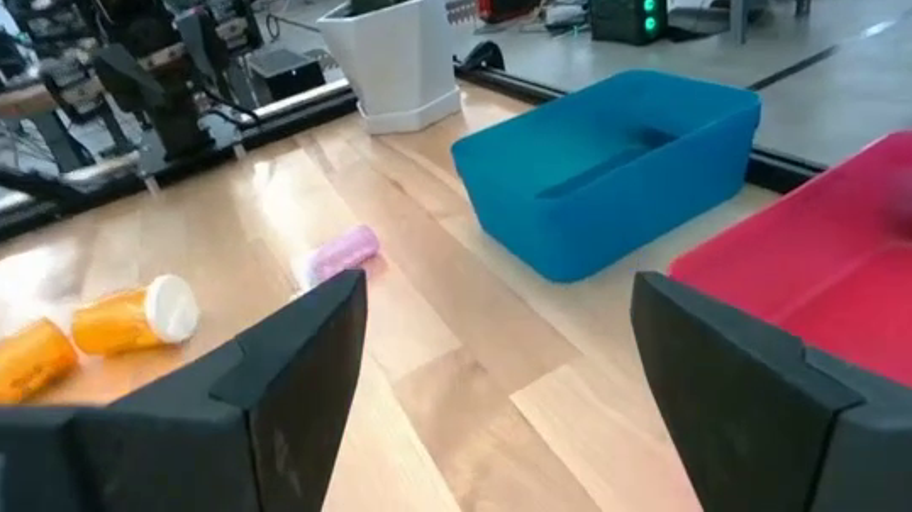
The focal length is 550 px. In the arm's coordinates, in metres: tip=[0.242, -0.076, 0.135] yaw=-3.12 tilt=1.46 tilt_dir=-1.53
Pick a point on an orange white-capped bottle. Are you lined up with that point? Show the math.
Orange white-capped bottle: pixel (144, 317)
Spot straight below the gripper: below the image
Offset right in the image ≈ -0.252 m
Offset up in the image ≈ 0.200 m
Image right, in the arm's axes = (cos(yaw), sin(yaw)) = (cos(-3.12), sin(-3.12)) = (-1.000, -0.022)
Image up, in the arm's axes = (-sin(yaw), cos(yaw)) = (0.022, -1.000)
Move = offset right × image right + offset up × image up = -0.252 × (-1.000, -0.022) + 0.200 × (0.022, -1.000) = (0.256, -0.194) m
Target = tip + move = (0.242, -0.076) + (0.256, -0.194) = (0.498, -0.270) m
Distance to move = √(0.256² + (-0.194)²) = 0.321 m
Lined up (within 0.02 m)? 0.321 ≥ 0.02, so no
